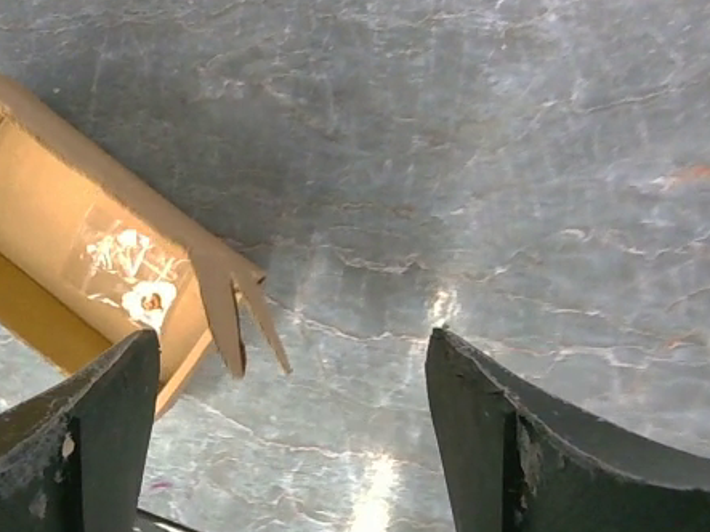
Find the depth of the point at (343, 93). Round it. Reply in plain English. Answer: Depth: 34 centimeters.
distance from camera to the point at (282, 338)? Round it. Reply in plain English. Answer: 35 centimeters.
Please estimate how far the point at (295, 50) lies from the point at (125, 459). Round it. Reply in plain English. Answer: ~27 centimeters
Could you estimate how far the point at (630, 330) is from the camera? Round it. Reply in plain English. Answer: Roughly 34 centimeters.
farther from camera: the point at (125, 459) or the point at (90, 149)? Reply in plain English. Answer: The point at (90, 149) is the farther one.
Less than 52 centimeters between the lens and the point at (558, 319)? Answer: yes
